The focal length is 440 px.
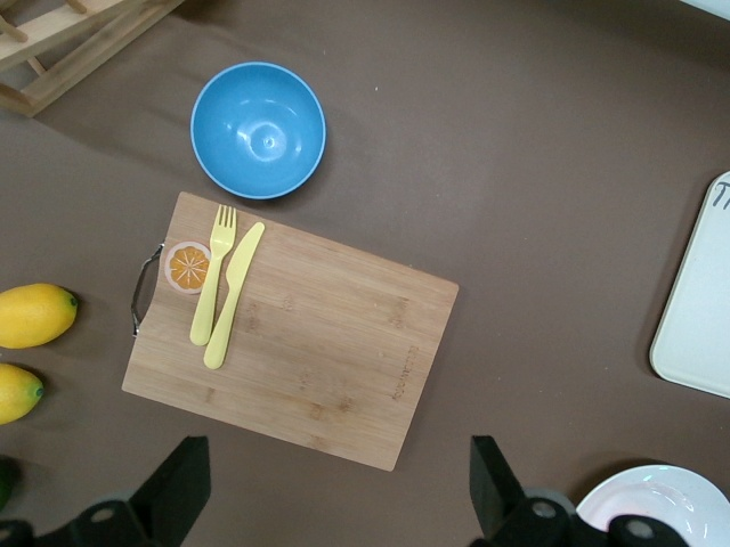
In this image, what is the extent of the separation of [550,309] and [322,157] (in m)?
0.324

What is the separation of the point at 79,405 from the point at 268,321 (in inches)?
9.77

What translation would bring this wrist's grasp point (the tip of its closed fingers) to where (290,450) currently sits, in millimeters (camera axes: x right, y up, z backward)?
(-84, -146, -367)

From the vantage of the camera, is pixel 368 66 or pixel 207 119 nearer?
pixel 207 119

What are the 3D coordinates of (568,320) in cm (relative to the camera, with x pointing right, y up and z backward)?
(24.2, -5.1, -53.3)

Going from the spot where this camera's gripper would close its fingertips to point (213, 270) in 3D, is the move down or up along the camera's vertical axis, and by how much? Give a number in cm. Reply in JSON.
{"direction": "up", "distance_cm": 7.1}

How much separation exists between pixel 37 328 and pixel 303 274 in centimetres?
28.2

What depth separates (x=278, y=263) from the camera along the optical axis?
0.495 m

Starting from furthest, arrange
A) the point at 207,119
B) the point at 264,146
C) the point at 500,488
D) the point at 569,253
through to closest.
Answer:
1. the point at 569,253
2. the point at 264,146
3. the point at 207,119
4. the point at 500,488

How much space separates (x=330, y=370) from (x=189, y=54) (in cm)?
38.8

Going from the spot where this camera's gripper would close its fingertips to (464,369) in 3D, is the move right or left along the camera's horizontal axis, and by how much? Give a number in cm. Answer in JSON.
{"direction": "right", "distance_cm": 12.6}

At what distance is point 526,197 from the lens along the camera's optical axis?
51.6cm

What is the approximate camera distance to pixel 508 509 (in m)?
0.111

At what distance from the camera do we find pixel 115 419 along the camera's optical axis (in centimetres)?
51.8

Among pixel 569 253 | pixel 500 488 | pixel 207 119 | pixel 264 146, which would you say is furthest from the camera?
pixel 569 253

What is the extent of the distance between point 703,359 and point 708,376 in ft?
0.078

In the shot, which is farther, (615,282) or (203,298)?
(615,282)

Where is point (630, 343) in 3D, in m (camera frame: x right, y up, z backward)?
(0.321, -0.080, -0.539)

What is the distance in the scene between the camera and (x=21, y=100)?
0.457 meters

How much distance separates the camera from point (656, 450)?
55.5 cm

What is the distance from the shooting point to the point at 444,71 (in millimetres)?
499

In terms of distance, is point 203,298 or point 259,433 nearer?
point 203,298

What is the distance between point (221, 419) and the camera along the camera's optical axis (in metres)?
0.515

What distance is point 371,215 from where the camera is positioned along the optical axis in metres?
0.510

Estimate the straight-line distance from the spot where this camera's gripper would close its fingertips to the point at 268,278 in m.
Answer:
0.353

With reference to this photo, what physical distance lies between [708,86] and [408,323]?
448mm

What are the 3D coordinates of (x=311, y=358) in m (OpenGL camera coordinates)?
(-0.065, -0.092, -0.509)
